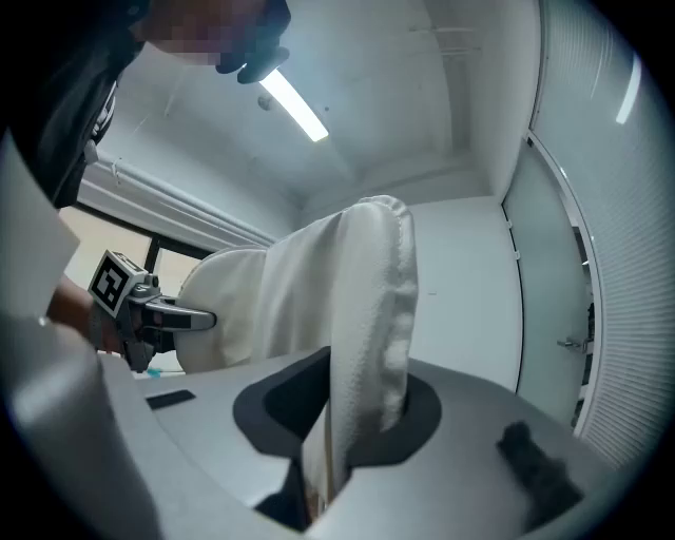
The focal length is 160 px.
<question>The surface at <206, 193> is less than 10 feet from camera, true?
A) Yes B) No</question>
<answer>A)</answer>
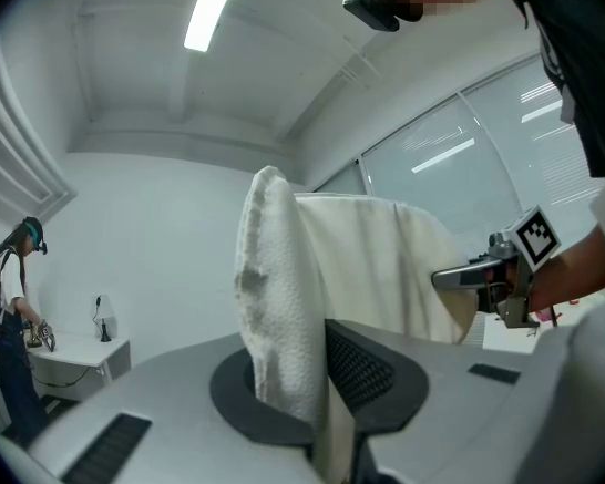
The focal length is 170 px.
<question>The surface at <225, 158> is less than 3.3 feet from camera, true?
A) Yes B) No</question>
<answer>B)</answer>
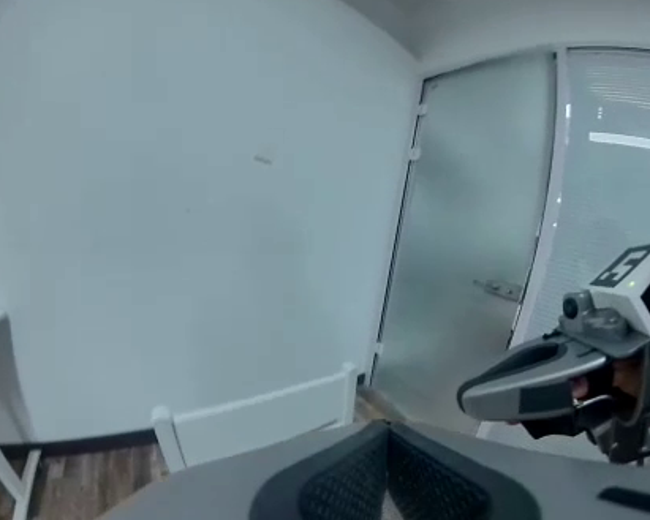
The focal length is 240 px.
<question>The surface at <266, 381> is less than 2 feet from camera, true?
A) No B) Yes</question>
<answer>A)</answer>
